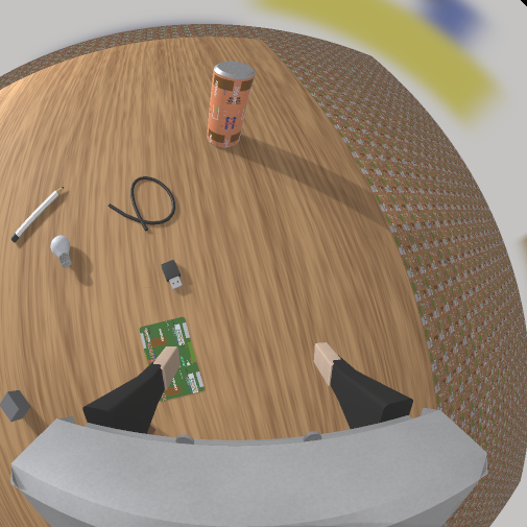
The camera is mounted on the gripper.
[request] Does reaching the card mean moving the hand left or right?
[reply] left
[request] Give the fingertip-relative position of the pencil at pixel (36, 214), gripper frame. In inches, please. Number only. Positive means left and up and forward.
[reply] [11.9, 4.9, 5.3]
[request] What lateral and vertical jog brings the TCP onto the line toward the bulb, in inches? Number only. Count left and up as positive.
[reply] [8.8, 2.7]
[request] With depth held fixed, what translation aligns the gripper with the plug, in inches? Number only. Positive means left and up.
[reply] [3.3, 1.4]
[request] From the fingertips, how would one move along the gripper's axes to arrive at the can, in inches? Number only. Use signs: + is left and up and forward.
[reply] [0.8, 10.1, 6.2]
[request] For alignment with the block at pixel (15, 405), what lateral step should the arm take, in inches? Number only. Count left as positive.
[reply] 10.6
